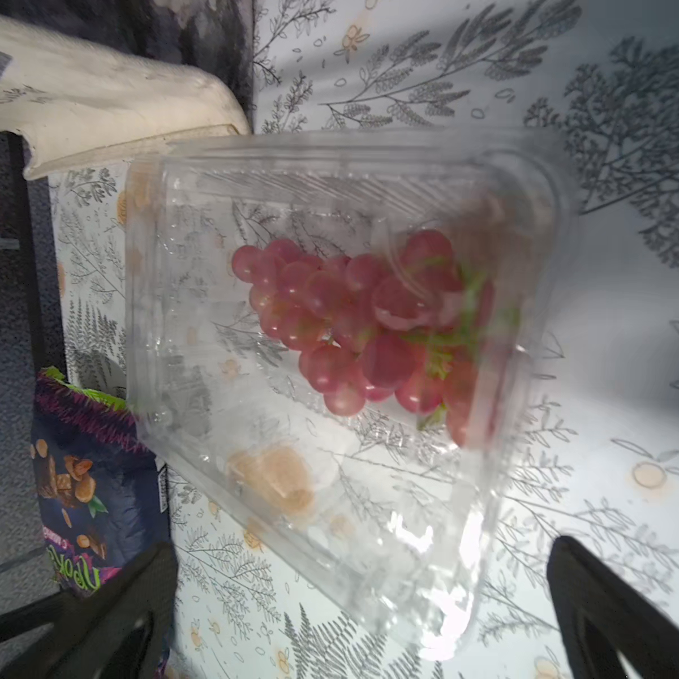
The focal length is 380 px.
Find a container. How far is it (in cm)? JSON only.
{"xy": [369, 501], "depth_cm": 19.5}
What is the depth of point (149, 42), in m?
0.192
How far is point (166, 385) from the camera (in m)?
0.299
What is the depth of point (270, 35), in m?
0.197
